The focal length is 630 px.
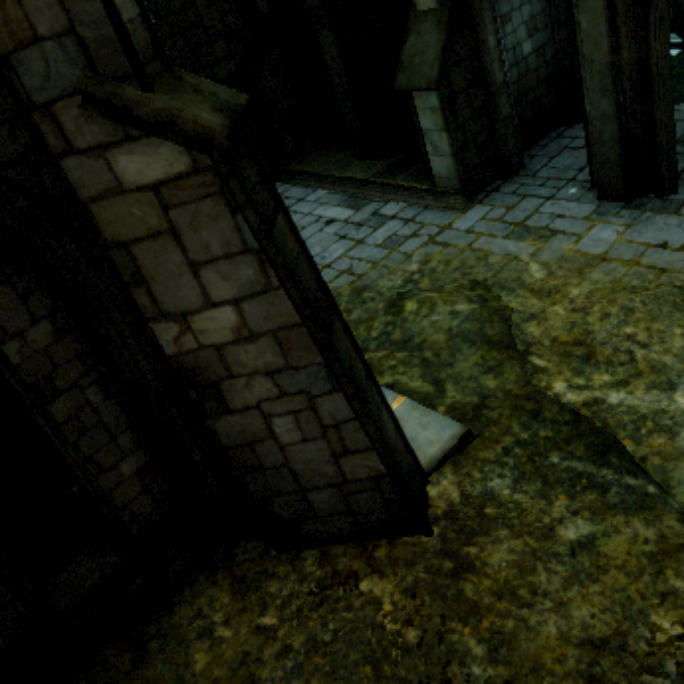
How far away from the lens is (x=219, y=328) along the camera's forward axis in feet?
16.2

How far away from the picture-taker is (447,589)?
5.84m

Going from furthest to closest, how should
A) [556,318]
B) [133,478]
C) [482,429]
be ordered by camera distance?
[556,318] > [482,429] > [133,478]

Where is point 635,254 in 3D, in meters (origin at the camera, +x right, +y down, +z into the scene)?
(4.27, -1.33, 9.11)

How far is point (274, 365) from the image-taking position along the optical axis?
203 inches

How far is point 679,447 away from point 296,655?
13.6ft

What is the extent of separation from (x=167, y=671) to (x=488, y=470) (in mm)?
3489

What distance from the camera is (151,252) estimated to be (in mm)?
4536

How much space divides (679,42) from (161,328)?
23.9m

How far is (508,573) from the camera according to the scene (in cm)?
581

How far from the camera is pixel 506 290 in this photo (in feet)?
30.8

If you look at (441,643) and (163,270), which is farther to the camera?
(441,643)

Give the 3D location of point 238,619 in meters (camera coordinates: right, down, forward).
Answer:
(-0.93, 2.43, 6.15)

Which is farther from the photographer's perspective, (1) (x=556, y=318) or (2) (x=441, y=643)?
(1) (x=556, y=318)

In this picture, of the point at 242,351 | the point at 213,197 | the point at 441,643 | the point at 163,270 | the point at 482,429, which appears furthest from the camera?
the point at 482,429

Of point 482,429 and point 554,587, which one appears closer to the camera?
point 554,587

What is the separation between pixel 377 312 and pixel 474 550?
4.59 metres

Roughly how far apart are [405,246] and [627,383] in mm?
4980

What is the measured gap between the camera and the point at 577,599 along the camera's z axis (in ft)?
18.0

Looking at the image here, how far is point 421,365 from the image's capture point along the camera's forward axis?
335 inches

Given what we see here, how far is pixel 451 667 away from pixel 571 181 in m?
8.78

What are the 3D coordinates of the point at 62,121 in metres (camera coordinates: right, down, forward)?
(-1.81, -1.44, 3.96)

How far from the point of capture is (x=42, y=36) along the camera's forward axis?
143 inches
